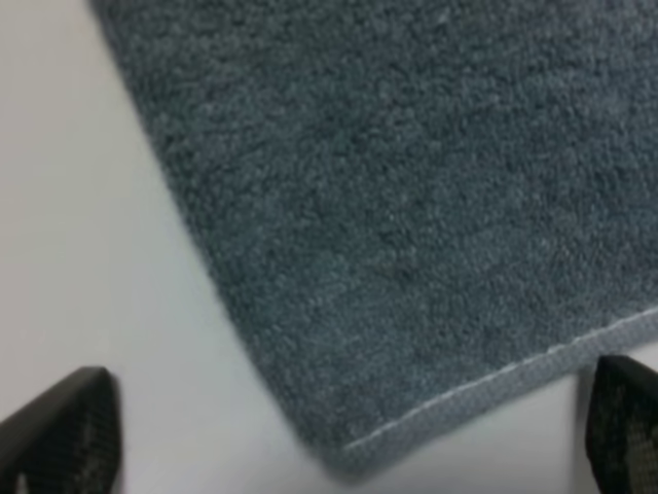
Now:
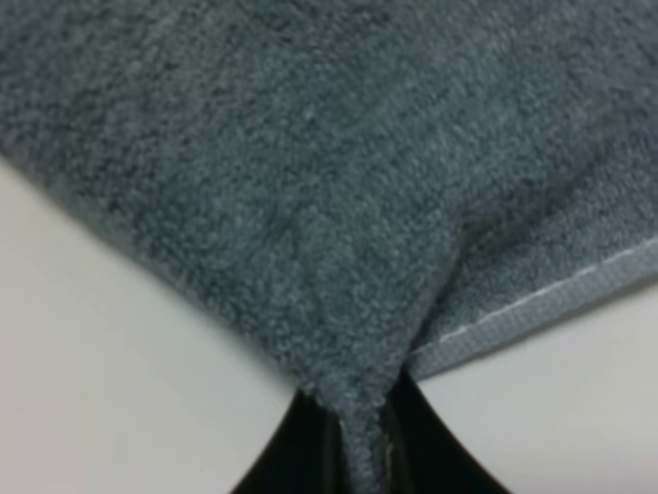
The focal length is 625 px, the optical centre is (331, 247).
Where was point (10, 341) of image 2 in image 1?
[80, 186]
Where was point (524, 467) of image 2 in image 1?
[551, 430]
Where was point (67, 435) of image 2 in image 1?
[115, 296]
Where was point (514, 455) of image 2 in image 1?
[545, 416]
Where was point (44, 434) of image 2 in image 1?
[92, 290]
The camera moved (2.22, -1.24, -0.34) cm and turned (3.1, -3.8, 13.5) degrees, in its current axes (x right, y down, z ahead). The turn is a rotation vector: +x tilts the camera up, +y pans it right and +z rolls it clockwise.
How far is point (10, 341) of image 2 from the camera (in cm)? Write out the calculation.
Match in image 1: (80, 186)
Lens distortion: small
Without the rotation = (80, 186) rotated by (-3.1, 3.8, -13.5) degrees = (124, 275)
Shift in x = 124 - 10 = 114 px
Pixels from centre = 124 - 331 = -207 px
Depth = (focal length × move right - pixels from centre × move ahead) / shift = (625 × 2.22 - (-207) × (-0.34)) / 114 = (1387.5 - 70.38) / 114 = 1317.12 / 114 = 11.6 cm
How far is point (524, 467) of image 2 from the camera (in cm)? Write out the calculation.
Match in image 1: (551, 430)
Lens distortion: small
Without the rotation = (551, 430) rotated by (-3.1, 3.8, -13.5) degrees = (645, 408)
Shift in x = 645 - 524 = 121 px
Pixels from centre = 645 - 331 = 314 px
Depth = (focal length × move right - pixels from centre × move ahead) / shift = (625 × 2.22 - 314 × (-0.34)) / 121 = (1387.5 - (-106.76)) / 121 = 1494.26 / 121 = 12.3 cm
